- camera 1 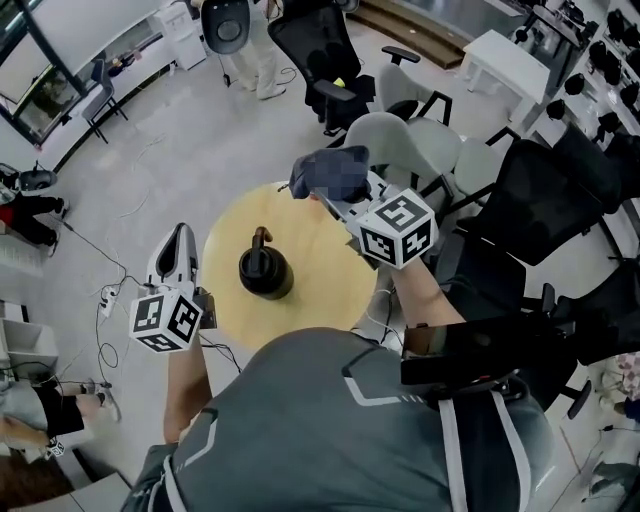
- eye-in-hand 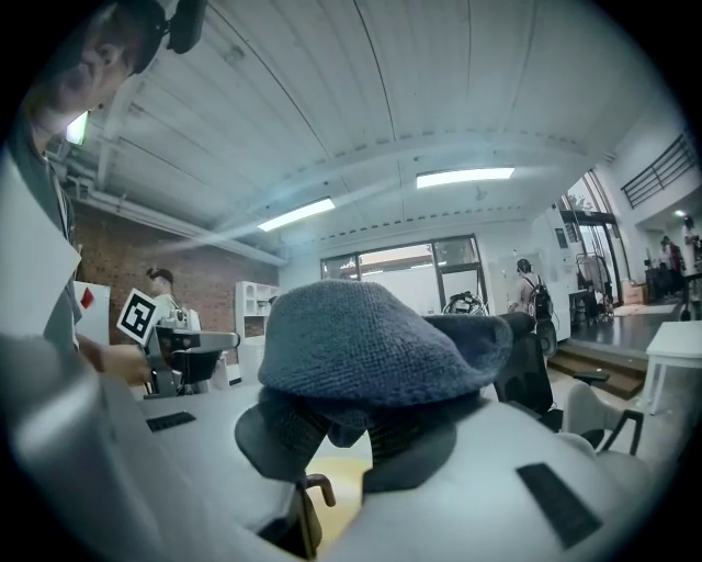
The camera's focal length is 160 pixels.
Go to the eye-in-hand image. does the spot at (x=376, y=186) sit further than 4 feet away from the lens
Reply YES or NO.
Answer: YES.
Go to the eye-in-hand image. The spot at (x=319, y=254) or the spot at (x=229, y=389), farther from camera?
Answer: The spot at (x=319, y=254).
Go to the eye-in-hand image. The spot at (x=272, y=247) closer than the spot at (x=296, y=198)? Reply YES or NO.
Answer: NO.
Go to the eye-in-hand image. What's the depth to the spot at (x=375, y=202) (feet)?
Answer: 8.2 feet.
